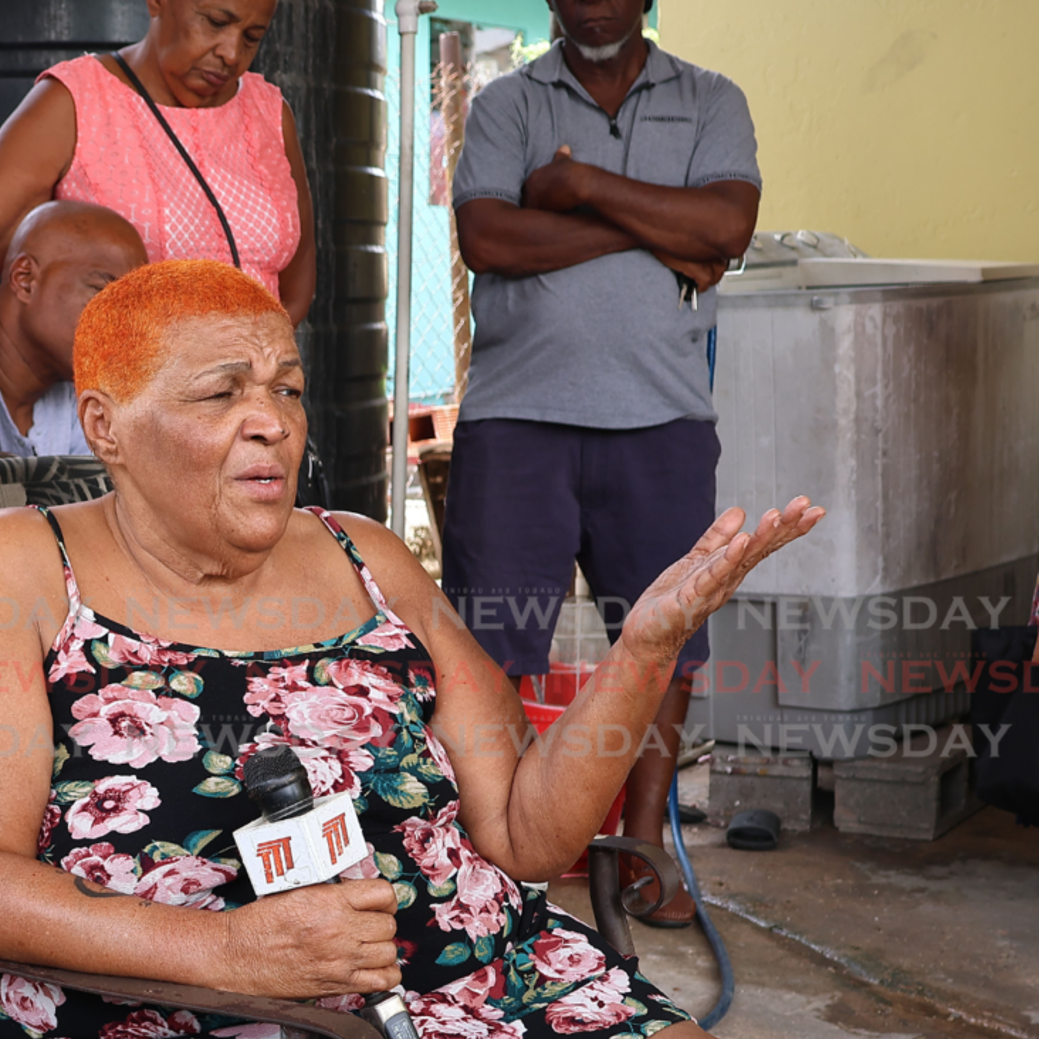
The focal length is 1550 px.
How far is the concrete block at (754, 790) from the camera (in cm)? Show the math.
Opposite edges: (709, 787), (814, 787)
Actual size ~ 28.5 cm
Size in the image = 814 - 709 = 105 px
Distance from the camera = focal length * actual size / size in the image = 1550 * 28.5 / 105 = 420.7 cm
